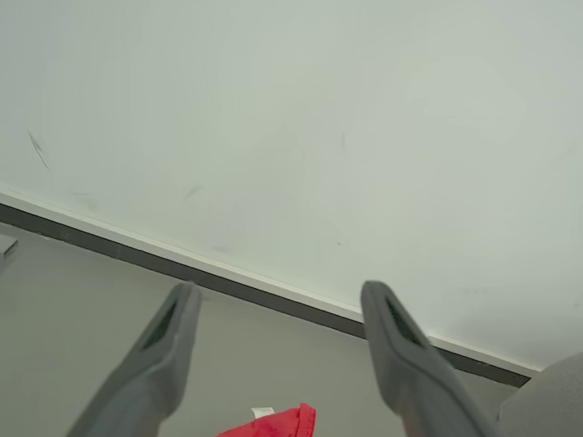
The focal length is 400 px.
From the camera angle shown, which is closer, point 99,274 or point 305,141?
point 305,141

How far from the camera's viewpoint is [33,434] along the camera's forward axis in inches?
18.08

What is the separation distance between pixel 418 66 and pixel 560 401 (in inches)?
20.32

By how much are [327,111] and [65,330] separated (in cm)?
53.4

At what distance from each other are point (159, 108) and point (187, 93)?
0.052m

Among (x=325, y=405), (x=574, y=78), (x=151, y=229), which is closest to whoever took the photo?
(x=574, y=78)

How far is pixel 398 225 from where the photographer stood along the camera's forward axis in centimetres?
71.6

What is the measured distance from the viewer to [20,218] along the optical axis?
723 millimetres

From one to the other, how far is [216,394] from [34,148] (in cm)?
51.6

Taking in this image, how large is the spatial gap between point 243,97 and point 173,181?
0.622 feet

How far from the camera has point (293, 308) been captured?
812 millimetres

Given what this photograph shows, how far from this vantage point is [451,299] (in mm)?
790

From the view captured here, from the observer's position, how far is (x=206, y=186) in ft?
2.269

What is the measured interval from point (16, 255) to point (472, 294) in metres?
0.857

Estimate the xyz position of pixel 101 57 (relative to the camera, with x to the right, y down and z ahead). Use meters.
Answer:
(-0.280, -0.238, 0.598)

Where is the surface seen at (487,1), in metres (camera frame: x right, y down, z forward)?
(0.253, -0.281, 0.552)

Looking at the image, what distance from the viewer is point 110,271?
0.738 metres

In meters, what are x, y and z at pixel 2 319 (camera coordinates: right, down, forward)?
(-0.445, 0.154, 0.572)

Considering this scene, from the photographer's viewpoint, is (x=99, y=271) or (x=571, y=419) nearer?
(x=571, y=419)

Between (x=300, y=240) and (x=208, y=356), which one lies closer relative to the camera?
(x=208, y=356)

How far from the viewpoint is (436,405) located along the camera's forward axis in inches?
2.74

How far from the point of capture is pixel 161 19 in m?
0.573

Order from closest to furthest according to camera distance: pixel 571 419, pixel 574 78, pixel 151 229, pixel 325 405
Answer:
pixel 571 419
pixel 574 78
pixel 325 405
pixel 151 229
